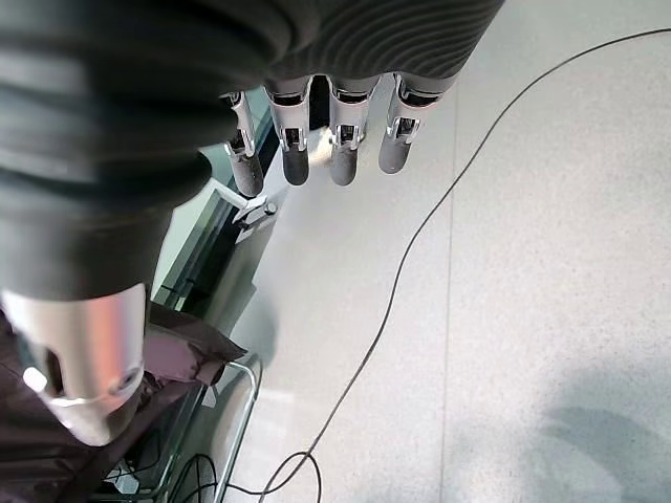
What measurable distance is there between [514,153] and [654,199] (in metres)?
0.28

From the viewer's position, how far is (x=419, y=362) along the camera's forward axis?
648mm

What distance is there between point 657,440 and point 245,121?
1.818ft

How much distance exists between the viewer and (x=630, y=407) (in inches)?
16.05

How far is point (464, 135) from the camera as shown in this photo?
0.85 metres

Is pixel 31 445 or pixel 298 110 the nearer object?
pixel 298 110

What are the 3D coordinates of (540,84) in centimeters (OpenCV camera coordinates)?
(49.7, -41.1, 73.9)

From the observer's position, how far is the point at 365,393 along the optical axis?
28.10 inches

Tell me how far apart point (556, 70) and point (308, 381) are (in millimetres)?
923

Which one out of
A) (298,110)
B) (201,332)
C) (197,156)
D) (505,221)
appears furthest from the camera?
(201,332)

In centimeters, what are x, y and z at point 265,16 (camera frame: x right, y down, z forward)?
(-0.8, -4.0, 5.3)

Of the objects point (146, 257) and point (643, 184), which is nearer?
point (146, 257)

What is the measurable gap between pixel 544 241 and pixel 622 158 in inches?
7.00

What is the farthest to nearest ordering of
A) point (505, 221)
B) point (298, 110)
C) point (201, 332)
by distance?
point (201, 332), point (505, 221), point (298, 110)

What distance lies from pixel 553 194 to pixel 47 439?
1.19 m

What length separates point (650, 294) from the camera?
445 millimetres

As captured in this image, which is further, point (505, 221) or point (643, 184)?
point (505, 221)

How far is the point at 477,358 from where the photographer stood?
0.57m

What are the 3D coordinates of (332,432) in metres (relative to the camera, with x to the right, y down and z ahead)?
(0.033, 0.365, 0.737)

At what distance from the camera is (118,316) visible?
6.4 cm

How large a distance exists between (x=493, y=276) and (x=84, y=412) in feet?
2.17

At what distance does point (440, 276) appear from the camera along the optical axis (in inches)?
27.81

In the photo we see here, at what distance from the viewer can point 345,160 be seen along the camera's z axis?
0.18 m
